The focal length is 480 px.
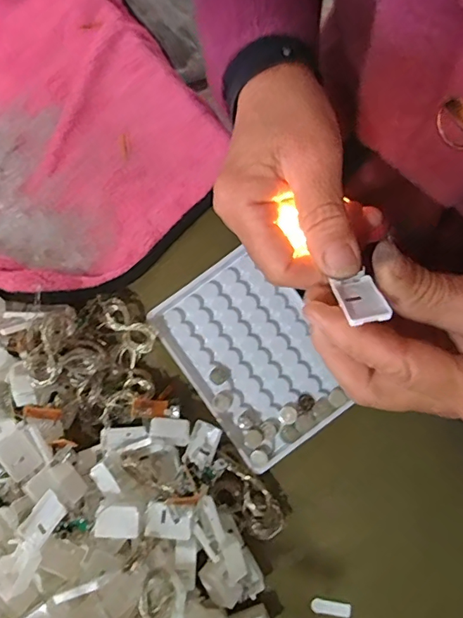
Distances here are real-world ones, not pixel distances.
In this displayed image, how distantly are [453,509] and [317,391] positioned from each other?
0.116 m

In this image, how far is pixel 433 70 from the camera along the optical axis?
0.253 metres

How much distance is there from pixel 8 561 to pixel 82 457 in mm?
67

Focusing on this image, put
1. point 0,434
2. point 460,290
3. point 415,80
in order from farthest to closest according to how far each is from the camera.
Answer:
1. point 0,434
2. point 415,80
3. point 460,290

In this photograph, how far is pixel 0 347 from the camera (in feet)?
1.018

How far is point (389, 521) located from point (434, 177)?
22.6cm

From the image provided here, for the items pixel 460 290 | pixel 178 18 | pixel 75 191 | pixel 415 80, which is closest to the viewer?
pixel 460 290

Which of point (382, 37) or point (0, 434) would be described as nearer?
point (382, 37)

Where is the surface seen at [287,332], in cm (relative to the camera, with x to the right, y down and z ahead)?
(3.9, 1.6, 33.8)

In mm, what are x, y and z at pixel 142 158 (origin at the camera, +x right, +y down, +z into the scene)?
(-66, -112, 357)

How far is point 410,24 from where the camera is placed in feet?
0.764

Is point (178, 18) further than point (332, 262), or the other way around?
point (178, 18)

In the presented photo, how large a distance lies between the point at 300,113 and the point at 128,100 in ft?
0.623

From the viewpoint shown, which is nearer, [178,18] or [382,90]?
[382,90]

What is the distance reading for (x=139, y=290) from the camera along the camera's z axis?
34.9 centimetres

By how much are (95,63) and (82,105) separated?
34 mm

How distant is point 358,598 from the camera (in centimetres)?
32.1

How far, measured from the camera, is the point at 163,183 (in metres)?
0.355

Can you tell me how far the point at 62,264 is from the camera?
34.4 cm

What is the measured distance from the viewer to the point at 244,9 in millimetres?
257

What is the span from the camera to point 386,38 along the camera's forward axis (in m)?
0.247

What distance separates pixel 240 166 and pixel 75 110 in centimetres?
18.9

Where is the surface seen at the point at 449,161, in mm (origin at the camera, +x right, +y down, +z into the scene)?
(130, -88, 286)
